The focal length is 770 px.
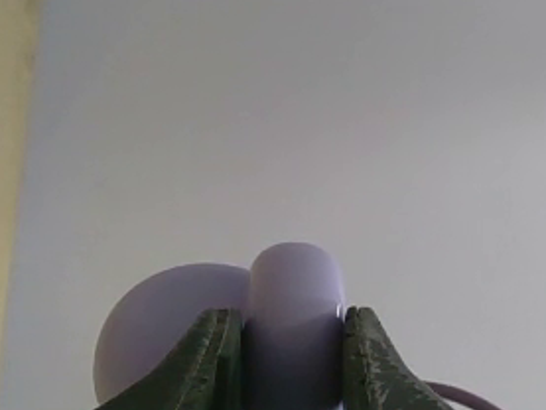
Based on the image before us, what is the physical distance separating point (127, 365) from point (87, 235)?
24.65 inches

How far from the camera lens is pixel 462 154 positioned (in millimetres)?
810

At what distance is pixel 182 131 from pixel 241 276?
624mm

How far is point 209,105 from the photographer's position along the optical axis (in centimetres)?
78.7

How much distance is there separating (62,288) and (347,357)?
0.682 metres

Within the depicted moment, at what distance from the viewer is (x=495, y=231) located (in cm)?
81.3

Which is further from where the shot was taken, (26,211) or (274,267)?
(26,211)

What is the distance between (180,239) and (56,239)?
0.120m

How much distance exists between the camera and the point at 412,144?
0.805m

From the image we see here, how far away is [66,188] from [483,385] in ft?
1.569

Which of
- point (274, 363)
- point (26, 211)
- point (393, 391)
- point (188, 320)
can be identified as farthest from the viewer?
point (26, 211)

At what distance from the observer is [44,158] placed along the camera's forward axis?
76.9 cm

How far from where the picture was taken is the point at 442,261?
0.806 metres

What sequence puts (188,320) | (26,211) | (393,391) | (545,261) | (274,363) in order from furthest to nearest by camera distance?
(545,261)
(26,211)
(188,320)
(274,363)
(393,391)

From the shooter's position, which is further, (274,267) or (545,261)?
(545,261)

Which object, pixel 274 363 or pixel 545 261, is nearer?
pixel 274 363

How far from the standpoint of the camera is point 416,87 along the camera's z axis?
2.650 feet

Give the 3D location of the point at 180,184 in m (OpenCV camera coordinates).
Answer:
(-0.092, -0.021, 0.781)

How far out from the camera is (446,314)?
0.805m

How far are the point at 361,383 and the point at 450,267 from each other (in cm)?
72.6

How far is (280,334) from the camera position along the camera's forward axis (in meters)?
0.140

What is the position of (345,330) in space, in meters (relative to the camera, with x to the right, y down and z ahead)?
(0.013, 0.022, 0.133)

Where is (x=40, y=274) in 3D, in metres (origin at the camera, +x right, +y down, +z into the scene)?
(-0.225, 0.068, 0.765)
